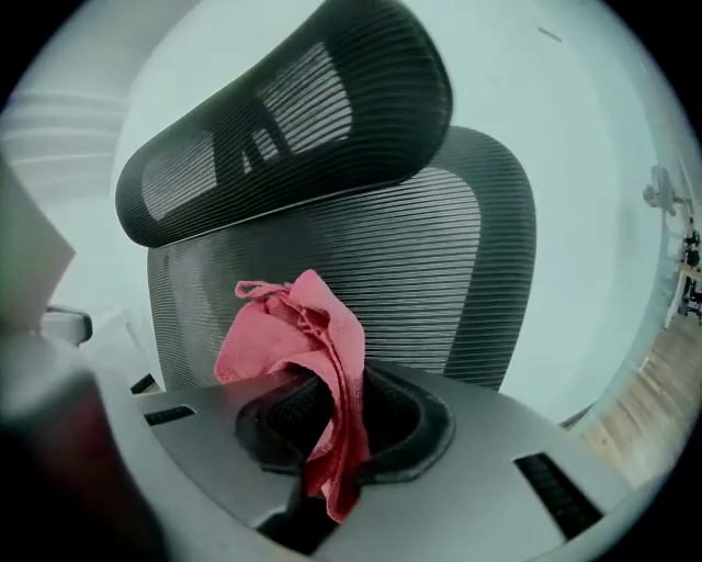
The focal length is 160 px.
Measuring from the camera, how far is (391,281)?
0.130 m

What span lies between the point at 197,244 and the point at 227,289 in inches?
3.59

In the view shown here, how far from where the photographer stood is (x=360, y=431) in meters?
0.085

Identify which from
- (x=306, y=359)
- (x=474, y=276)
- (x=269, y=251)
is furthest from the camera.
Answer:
(x=269, y=251)

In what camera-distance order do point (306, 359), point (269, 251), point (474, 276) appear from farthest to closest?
point (269, 251) > point (474, 276) > point (306, 359)

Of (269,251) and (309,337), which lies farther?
(269,251)

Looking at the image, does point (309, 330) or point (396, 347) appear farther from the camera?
point (396, 347)

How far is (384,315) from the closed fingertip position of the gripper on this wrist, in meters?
0.049

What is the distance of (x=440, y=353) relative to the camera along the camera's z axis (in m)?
0.125

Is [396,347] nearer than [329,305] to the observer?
No

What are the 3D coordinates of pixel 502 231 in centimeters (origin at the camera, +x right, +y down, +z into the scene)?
(11.7, -3.6, 9.9)

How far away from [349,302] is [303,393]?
0.082 meters

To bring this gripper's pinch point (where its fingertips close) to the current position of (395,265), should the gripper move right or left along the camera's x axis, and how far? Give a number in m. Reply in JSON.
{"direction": "right", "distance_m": 0.042}

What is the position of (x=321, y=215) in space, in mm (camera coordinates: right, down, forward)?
(-26, -54, 136)

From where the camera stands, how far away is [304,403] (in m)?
0.068

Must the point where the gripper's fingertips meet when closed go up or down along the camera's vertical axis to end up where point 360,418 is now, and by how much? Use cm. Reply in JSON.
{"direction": "down", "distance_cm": 3.5}

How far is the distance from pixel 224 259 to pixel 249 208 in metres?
0.085

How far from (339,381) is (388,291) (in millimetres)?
76

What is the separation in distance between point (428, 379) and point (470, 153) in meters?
0.174

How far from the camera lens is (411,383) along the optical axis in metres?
0.068

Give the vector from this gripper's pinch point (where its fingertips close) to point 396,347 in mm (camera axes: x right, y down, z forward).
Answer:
(45, 6, 27)

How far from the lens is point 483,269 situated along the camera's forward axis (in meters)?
0.111

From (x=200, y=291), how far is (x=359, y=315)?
0.731 feet

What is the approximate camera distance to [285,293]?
4.42 inches

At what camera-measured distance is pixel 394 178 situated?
0.261ft

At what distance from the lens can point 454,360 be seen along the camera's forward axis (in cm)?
11.9

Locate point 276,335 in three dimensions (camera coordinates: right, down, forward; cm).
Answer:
(-5.1, 3.9, 10.5)
